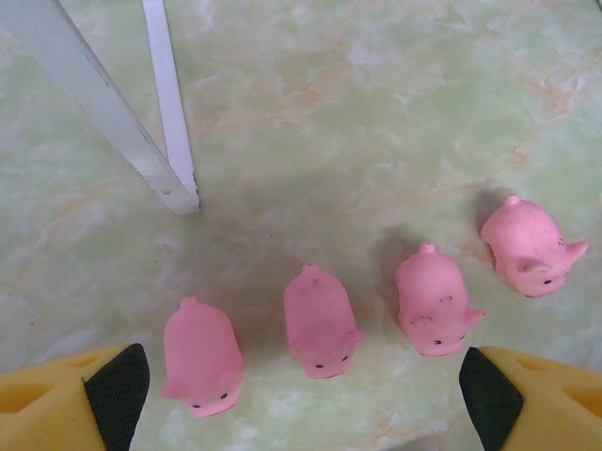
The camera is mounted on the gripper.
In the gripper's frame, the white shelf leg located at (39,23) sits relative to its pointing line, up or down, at 7.2 centimeters up.
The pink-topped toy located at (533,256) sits 12.7 centimeters from the gripper's fingertips.
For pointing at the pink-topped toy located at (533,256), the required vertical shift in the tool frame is down.
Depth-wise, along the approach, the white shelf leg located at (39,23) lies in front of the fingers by 1.2 centimeters.
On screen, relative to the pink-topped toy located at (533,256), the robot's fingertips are lower.
